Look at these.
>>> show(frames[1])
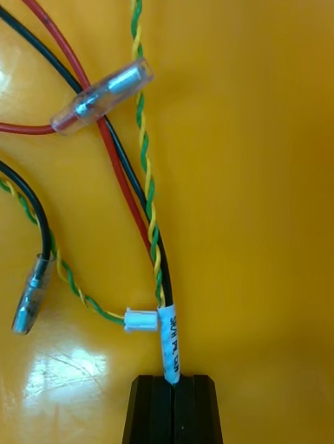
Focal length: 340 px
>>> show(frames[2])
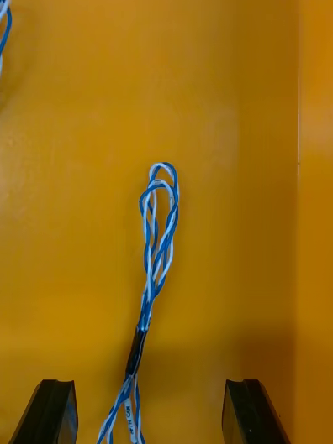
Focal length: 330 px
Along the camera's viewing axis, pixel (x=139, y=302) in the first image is 9 centimetres out.
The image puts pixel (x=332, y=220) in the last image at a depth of 11 centimetres.
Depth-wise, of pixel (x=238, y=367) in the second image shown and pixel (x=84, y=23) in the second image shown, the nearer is pixel (x=84, y=23) in the second image shown.
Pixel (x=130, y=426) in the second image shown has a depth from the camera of 13 centimetres.
